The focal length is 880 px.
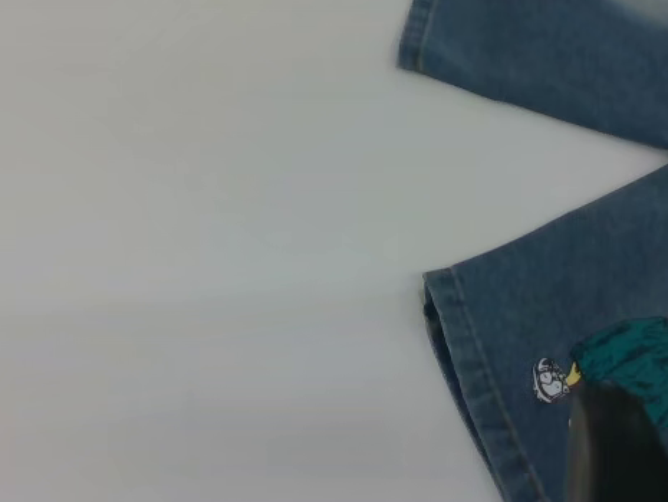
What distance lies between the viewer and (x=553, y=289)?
494 millimetres

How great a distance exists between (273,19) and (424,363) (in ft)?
0.95

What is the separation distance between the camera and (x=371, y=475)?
0.44 metres

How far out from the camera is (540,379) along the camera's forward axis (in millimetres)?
463

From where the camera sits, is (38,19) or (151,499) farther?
(38,19)

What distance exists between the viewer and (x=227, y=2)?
0.64m

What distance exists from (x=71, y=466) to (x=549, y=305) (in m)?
0.26

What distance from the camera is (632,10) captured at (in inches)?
24.78

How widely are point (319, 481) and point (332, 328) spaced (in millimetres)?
87

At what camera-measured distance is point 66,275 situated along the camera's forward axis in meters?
0.51

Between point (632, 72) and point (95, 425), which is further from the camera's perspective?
point (632, 72)

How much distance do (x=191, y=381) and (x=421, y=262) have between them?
146 millimetres

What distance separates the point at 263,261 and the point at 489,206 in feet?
0.46

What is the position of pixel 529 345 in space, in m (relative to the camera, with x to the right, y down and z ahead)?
(0.107, 0.052, 0.475)

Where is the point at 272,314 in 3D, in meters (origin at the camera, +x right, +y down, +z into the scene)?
(-0.034, 0.035, 0.493)

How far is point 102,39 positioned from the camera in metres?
0.62

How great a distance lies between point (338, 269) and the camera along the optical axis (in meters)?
0.51

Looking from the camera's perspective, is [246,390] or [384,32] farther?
[384,32]

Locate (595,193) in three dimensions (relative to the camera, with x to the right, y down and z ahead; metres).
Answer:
(0.162, -0.036, 0.539)

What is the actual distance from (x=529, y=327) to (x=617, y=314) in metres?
0.05

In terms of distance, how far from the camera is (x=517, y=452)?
44.0 centimetres
